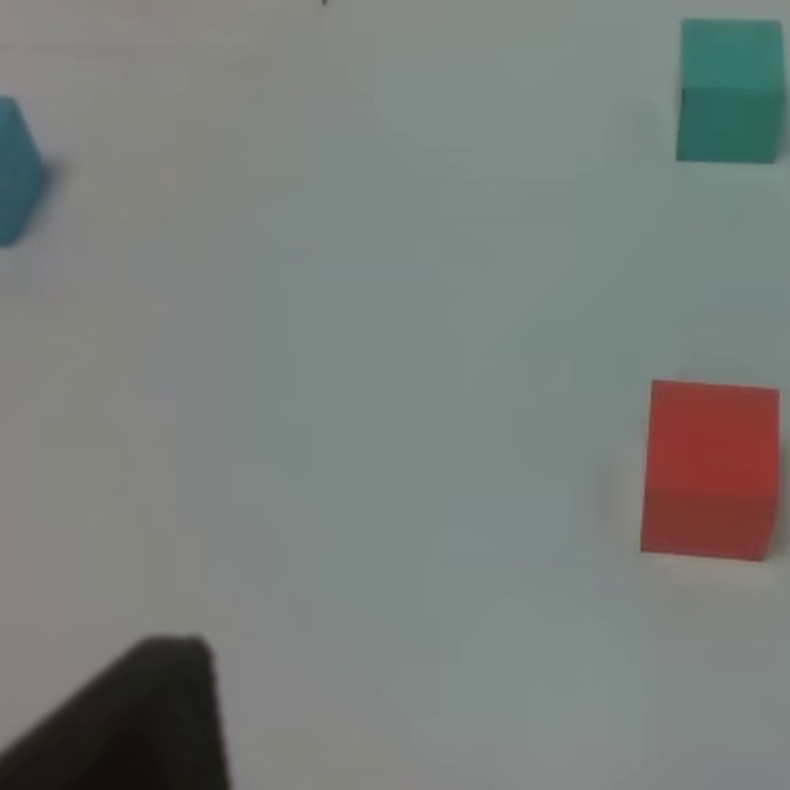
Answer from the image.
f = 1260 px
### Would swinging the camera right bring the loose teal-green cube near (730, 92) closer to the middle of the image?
Yes.

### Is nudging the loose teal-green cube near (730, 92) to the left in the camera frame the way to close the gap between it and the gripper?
Yes.

